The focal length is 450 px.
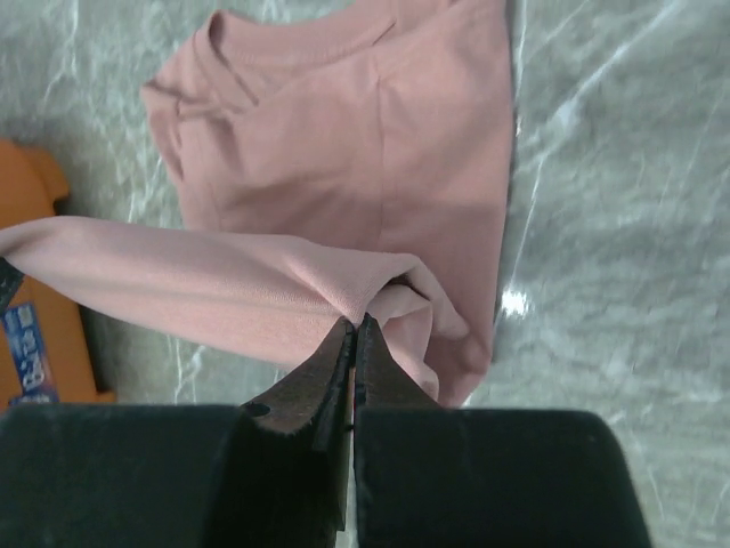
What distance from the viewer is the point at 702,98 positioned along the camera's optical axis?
0.200m

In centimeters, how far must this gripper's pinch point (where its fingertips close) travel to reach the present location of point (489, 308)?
14.3

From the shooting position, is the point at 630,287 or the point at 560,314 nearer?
the point at 630,287

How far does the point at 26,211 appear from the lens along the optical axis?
0.426 meters

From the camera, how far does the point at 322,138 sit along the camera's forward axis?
29.2cm

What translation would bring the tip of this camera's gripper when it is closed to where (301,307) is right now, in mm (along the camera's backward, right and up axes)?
(-20, -22, 5)

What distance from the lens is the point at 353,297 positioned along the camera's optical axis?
0.478ft

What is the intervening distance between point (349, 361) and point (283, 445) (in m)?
0.060

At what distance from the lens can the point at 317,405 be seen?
7.7 cm

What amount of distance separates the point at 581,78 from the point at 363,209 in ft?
0.467

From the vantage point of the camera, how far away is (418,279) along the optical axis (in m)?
0.211

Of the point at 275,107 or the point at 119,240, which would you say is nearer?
the point at 119,240

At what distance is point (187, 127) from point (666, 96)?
30.8 cm

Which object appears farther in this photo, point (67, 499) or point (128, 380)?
point (128, 380)

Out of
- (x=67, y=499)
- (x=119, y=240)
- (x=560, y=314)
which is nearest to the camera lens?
(x=67, y=499)

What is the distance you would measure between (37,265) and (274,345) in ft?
0.498

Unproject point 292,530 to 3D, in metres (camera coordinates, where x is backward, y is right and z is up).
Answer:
(-0.057, -0.010, -0.033)

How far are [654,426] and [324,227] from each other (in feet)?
0.759

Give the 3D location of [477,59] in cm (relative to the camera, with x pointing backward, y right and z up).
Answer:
(-23.6, 5.5, 11.2)

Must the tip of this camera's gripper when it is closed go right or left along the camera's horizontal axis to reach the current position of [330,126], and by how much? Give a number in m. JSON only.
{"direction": "left", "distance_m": 0.023}

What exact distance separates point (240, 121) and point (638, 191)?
0.843ft

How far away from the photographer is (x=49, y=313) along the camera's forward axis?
0.458 meters

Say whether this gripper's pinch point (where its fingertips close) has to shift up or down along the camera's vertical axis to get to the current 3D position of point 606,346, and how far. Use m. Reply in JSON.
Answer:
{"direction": "down", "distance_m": 0.023}

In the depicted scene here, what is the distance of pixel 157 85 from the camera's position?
35.4cm

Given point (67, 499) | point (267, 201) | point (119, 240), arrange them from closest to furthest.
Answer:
1. point (67, 499)
2. point (119, 240)
3. point (267, 201)

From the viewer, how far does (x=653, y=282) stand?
23.0 cm

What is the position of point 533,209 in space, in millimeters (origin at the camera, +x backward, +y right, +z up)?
(-248, 88, 34)
